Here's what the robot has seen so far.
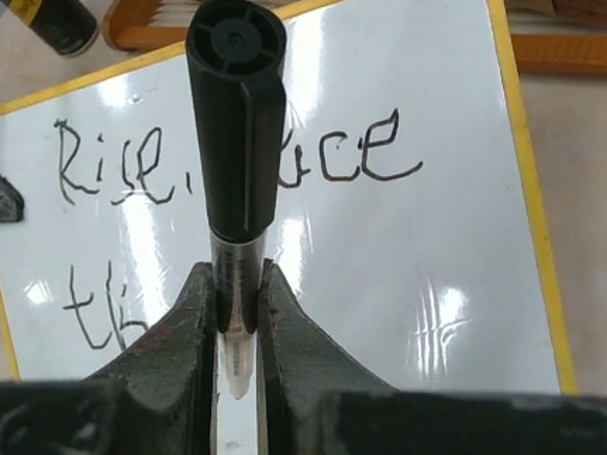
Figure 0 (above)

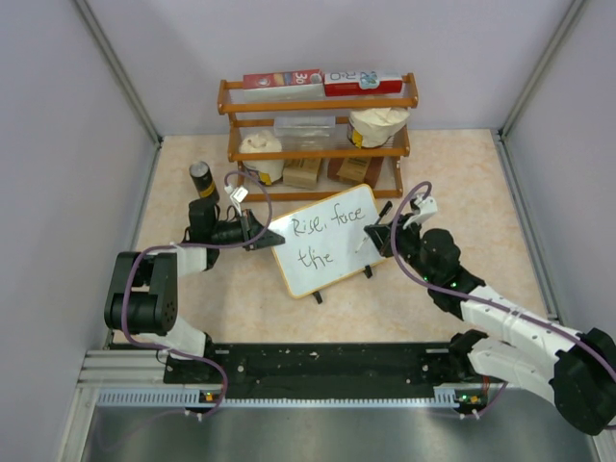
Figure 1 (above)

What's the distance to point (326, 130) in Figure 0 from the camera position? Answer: 23.7 centimetres
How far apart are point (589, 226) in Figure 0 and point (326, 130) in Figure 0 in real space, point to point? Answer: 15.1 centimetres
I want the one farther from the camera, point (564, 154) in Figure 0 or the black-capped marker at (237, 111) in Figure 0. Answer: Point (564, 154) in Figure 0
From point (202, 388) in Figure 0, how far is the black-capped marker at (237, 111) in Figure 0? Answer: 4.7 centimetres
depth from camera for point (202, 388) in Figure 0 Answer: 9.1 centimetres
